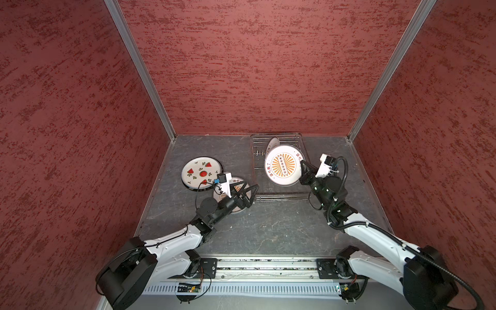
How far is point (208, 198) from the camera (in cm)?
62.2
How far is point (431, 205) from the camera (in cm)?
71.1
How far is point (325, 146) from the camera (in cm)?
120.2
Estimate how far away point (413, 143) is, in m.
0.798
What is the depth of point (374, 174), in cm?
105.7
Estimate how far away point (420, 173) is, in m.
0.759
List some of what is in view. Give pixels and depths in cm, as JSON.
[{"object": "aluminium base rail", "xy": [229, 269], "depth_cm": 76.5}, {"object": "white perforated cable tray", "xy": [276, 289], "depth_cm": 71.1}]
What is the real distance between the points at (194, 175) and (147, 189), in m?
0.259
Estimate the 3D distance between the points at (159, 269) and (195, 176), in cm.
53.1
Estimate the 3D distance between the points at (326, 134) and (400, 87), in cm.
48.7
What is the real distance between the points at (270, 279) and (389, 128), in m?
0.897
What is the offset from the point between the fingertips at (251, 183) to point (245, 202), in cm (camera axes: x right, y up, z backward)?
-1.9, -5.4, 8.5
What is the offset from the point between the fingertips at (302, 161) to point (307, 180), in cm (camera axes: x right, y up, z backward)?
0.0, -6.9, 7.8
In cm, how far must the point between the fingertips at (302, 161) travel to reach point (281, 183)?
13.0
